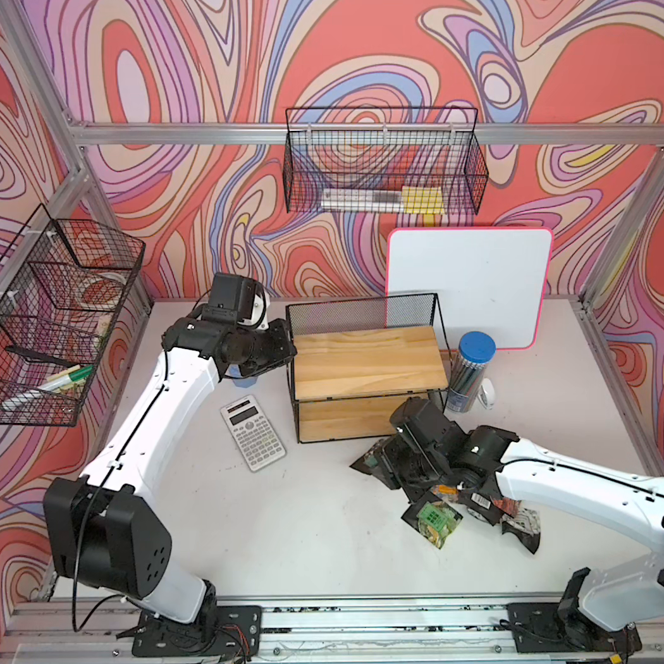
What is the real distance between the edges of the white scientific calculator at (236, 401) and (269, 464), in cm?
16.3
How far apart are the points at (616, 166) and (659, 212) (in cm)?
13.6
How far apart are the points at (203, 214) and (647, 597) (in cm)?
104.6
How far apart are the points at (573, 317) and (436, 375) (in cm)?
55.1
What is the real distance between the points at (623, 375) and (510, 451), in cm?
73.1
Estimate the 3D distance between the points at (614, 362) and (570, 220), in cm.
37.0
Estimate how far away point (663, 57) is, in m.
0.82
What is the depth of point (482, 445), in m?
0.60
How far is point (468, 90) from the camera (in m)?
0.88
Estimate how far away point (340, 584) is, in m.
0.80
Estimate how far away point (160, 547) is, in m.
0.47
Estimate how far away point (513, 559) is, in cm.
82.9
